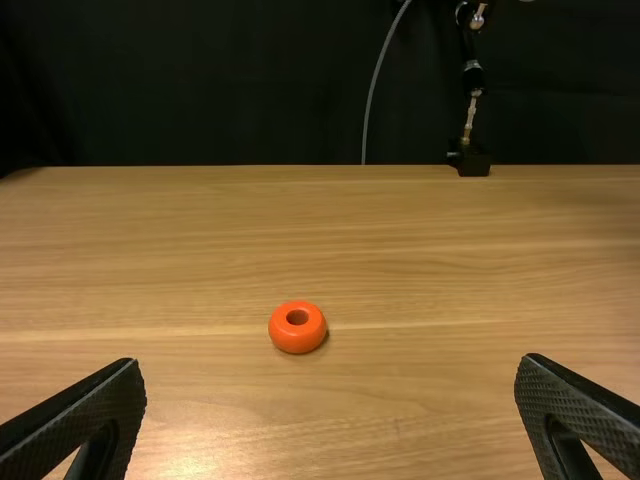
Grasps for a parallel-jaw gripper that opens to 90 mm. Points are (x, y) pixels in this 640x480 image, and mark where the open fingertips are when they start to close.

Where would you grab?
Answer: [[255, 335], [338, 332]]

